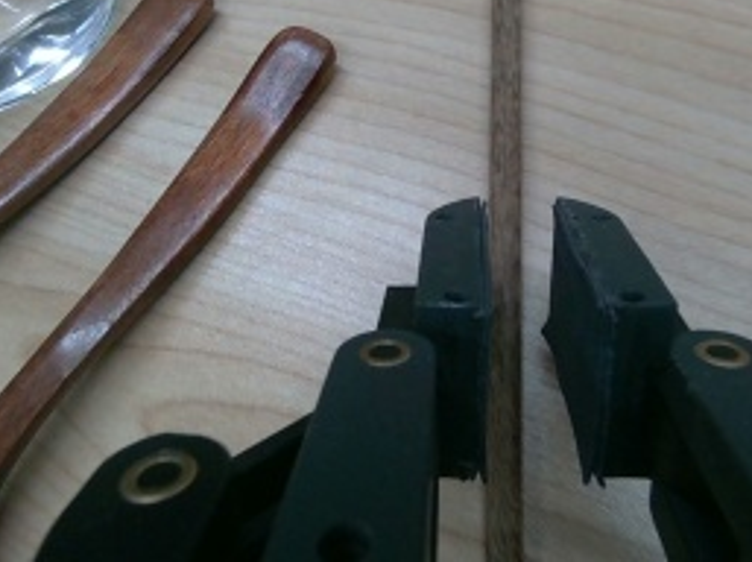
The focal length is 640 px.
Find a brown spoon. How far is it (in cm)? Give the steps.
Location: (165, 24)
Edges: (1, 152), (41, 191)
Apparent size = √((41 - 1)² + (191 - 152)²) = 56 px
Physical size ≈ 1.2 cm
Depth = focal length · physical size / apparent size = 640 · 1.2 / 56 = 13.7 cm
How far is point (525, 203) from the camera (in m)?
0.125
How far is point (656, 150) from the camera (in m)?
0.134
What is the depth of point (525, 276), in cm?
10.6
